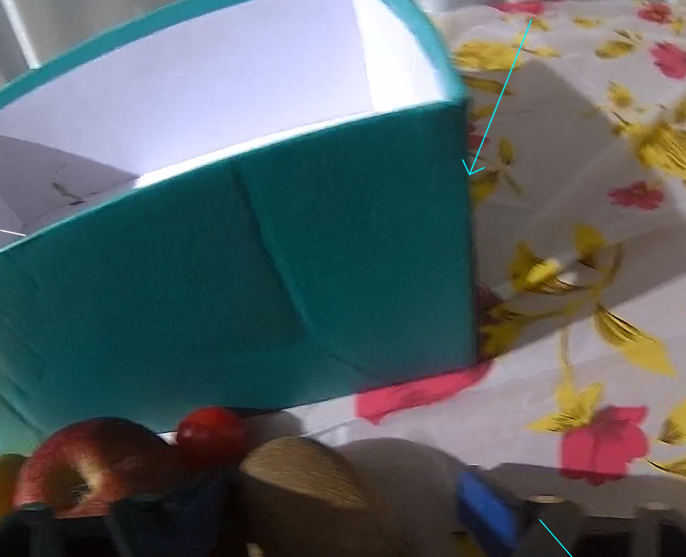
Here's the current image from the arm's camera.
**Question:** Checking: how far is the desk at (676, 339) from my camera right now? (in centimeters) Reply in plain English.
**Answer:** It's about 16.9 centimeters away.

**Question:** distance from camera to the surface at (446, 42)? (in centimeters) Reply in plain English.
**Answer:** Roughly 38.3 centimeters from the viewpoint.

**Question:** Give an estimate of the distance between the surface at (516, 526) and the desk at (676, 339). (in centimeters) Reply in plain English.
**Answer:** Just about 13.4 centimeters.

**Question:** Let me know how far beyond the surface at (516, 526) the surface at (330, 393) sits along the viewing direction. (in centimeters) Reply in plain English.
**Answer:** By about 9.5 centimeters.

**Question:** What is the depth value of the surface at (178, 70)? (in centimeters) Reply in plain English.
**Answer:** Depth: 27.7 centimeters.

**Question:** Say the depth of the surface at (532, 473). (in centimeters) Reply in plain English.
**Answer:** The surface at (532, 473) sits about 14.9 centimeters away.

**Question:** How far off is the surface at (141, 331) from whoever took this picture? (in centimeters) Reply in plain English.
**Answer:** It's about 13.9 centimeters away.

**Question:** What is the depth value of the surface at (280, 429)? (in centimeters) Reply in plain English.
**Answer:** It's roughly 17.9 centimeters from the lens.

